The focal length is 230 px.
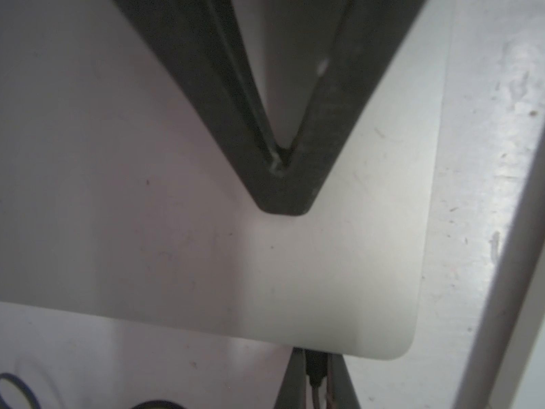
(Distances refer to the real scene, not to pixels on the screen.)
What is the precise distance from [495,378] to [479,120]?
0.089 metres

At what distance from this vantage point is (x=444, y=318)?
77 millimetres

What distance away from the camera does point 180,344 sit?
0.110 metres

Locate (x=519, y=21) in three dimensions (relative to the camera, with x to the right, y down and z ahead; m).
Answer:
(0.070, -0.049, 0.059)

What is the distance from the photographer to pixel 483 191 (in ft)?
0.218

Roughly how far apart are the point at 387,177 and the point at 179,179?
7.6cm

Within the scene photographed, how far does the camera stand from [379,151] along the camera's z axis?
2.75 inches

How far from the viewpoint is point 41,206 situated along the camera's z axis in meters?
0.111

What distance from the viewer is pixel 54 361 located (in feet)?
0.425

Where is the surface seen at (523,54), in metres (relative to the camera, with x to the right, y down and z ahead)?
(0.073, -0.041, 0.059)

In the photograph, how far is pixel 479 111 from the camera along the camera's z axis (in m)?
0.064

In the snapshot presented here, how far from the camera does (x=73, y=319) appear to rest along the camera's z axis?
0.405 feet

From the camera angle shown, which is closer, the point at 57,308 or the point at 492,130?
the point at 492,130

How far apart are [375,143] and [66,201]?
0.125 metres

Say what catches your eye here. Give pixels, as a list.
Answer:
- lid [300,273]

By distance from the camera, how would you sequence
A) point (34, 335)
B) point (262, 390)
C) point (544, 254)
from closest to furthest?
point (544, 254)
point (262, 390)
point (34, 335)

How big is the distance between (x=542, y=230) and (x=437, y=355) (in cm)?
5.5

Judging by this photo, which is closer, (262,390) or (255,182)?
(255,182)
